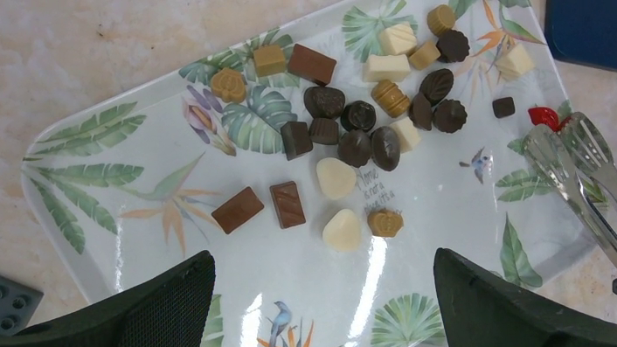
Which border of the image, right or left, is nearer to the tray seen at <79, 227>? left
If a printed copy of the photo were rotated by 180 degrees once, where would the tray seen at <79, 227> be, right or left? right
